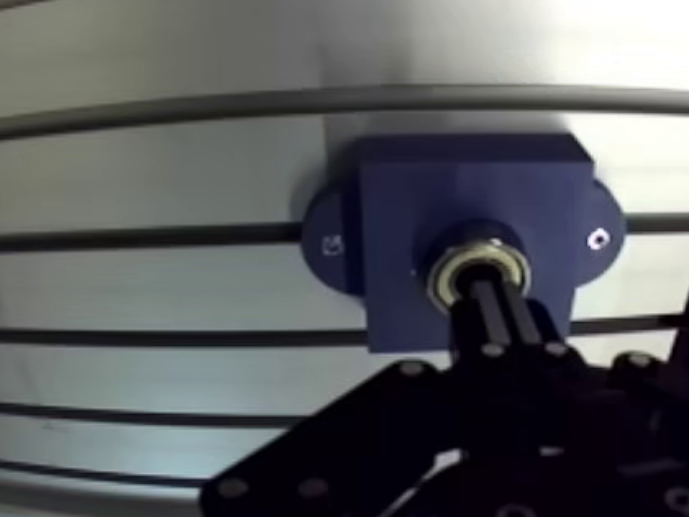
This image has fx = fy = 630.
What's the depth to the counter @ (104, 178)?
8.8 in.
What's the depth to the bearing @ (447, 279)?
7.8 in.
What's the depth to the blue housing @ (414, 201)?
7.8 in.
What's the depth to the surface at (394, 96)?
8.2 in.
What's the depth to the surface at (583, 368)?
5.0 in.
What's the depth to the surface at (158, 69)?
7.9 in.
